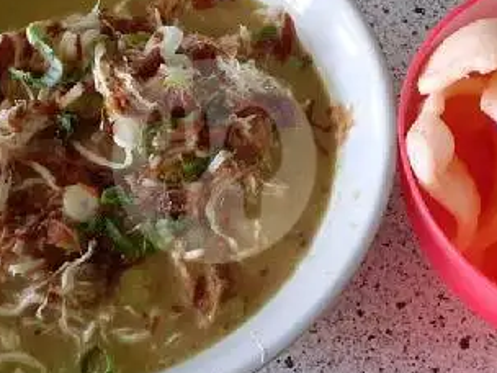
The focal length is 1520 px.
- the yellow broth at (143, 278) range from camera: 0.460 m.
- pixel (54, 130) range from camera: 0.482 m.
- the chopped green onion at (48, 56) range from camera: 0.489 m.
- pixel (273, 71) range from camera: 0.491 m.
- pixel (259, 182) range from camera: 0.471 m.
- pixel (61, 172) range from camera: 0.474 m.
